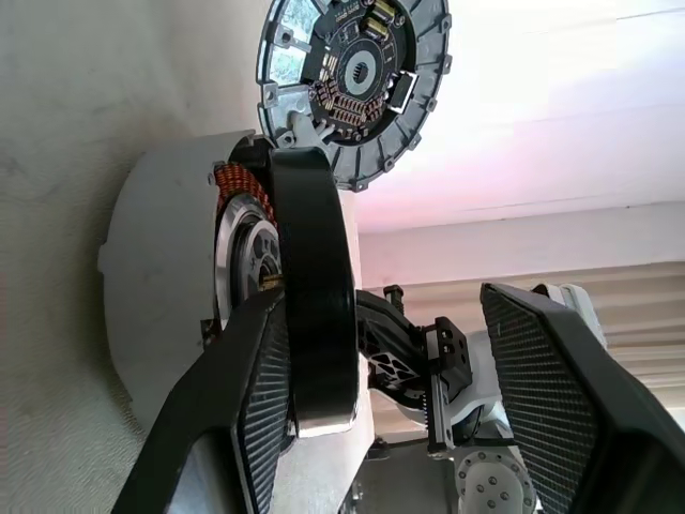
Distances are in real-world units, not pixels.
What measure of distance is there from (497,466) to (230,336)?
280 millimetres

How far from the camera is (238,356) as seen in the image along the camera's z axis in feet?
0.24

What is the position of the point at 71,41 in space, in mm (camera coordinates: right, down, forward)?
(-62, -50, 94)

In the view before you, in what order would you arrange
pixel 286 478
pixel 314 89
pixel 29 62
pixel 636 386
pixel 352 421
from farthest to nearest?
pixel 286 478 > pixel 314 89 > pixel 352 421 > pixel 29 62 > pixel 636 386

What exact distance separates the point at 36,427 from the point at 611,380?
10.1 cm

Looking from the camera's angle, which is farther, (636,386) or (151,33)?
(151,33)

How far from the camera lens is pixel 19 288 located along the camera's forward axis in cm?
7.7

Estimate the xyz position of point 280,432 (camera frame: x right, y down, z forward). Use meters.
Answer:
(-0.013, 0.036, 0.086)

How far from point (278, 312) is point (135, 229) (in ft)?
0.12

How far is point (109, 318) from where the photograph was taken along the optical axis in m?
0.09

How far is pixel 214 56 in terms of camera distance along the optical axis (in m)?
0.18

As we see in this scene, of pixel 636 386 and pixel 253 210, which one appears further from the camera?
pixel 253 210

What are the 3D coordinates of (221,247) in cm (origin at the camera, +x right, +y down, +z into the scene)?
(-2.9, -0.3, 9.9)

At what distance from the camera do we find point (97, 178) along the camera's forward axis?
3.96 inches

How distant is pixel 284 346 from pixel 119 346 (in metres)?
0.04

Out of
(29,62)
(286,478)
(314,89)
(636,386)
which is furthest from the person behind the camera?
(286,478)

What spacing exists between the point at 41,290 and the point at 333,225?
61 millimetres

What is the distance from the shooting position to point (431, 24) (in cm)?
15.9

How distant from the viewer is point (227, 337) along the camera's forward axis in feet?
0.27

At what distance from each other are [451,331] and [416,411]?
56mm

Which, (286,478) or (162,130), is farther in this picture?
(286,478)

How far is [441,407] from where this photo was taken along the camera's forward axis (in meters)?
0.23

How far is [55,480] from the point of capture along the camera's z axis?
8.1 centimetres
